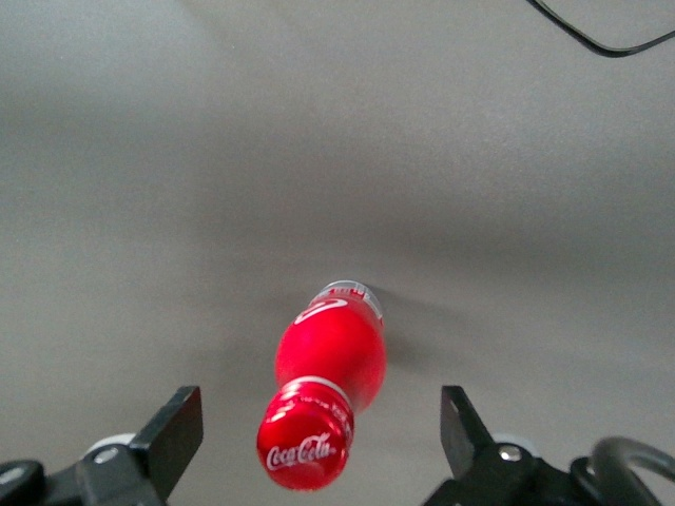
In the wrist camera's image, what's the vertical gap between the sharply focused coke bottle and the gripper's pointing direction?
=> up by 1.5 centimetres
How far sideways must you move the gripper to be aligned with the sharply focused coke bottle?
=> right by 0.6 centimetres
